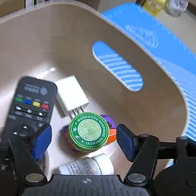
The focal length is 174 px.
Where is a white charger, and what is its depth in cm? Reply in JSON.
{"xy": [71, 96], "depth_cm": 23.5}
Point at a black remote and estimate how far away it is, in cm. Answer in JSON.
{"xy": [32, 106], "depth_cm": 18.7}
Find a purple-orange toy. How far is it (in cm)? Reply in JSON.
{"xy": [110, 133], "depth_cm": 21.6}
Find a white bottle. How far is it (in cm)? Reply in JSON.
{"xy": [87, 166], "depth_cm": 17.9}
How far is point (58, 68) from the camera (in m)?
0.27
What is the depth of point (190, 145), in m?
0.08
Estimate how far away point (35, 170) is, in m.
0.06
